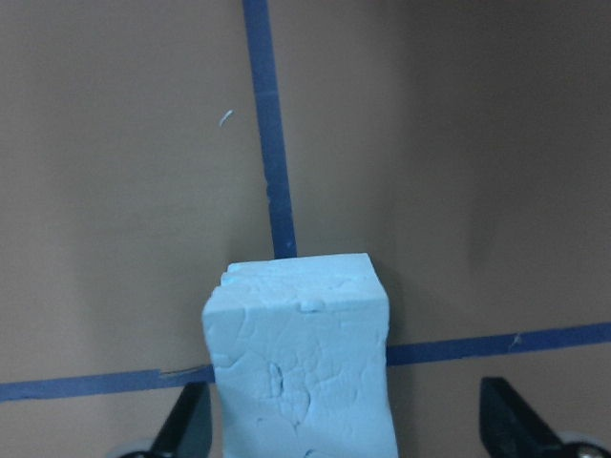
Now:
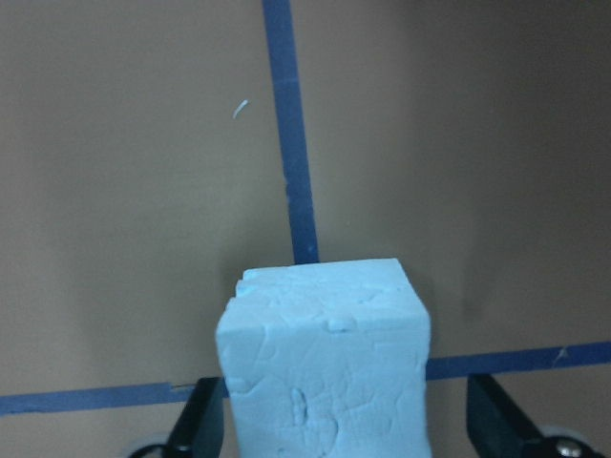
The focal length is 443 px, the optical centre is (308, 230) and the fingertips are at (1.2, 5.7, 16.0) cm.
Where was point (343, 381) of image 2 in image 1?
[314, 356]
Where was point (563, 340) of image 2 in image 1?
[517, 327]
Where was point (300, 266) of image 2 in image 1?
[279, 260]
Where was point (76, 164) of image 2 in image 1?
[76, 166]
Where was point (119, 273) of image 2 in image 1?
[114, 267]
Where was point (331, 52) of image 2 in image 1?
[307, 68]
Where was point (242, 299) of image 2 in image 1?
[226, 287]
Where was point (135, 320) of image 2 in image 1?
[127, 311]
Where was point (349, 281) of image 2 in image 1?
[322, 272]
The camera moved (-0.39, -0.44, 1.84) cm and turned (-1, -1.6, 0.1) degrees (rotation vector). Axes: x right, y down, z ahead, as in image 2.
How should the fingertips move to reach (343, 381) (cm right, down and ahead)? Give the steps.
Same point in image 1: (314, 356)
Lens distortion: small
Corrected for the turn = (314, 356) rotated by (1, 1.6, -0.1) degrees = (327, 348)
Shift in y = 348 - 381 = -33 px
Pixels from centre = 348 - 230 = 118 px
Depth = (focal length · move down - pixels from centre · move ahead) / shift = (443 · (-0.44) - 118 · 1.84) / (-33) = (-194.92 - 217.12) / (-33) = -412.04 / (-33) = 12.5 cm
Right of the camera = (x - centre x) · depth / focal length = (343 - 308) · 12.5 / 443 = 1.0 cm
Down from the camera = (y - centre y) · depth / focal length = (381 - 230) · 12.5 / 443 = 4.3 cm
Offset = (right, down, depth) - fingertips = (1.0, 4.3, 12.5) - (1.2, 5.7, 16.0) = (-0.2, -1.4, -3.5) cm
Between the fingers? no
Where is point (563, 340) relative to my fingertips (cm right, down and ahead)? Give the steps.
Same point in image 1: (517, 327)
Lens distortion: small
Corrected for the turn = (517, 327) rotated by (1, 1.6, -0.1) degrees = (532, 320)
Shift in x = 532 - 563 = -31 px
Pixels from centre = 532 - 308 = 224 px
Depth = (focal length · move right - pixels from centre · move ahead) / shift = (443 · (-0.39) - 224 · 1.84) / (-31) = (-172.77 - 412.16) / (-31) = -584.93 / (-31) = 18.9 cm
Right of the camera = (x - centre x) · depth / focal length = (563 - 308) · 18.9 / 443 = 10.9 cm
Down from the camera = (y - centre y) · depth / focal length = (340 - 230) · 18.9 / 443 = 4.7 cm
Offset = (right, down, depth) - fingertips = (10.9, 4.7, 18.9) - (1.2, 5.7, 16.0) = (9.7, -1.0, 2.9) cm
Between the fingers? no
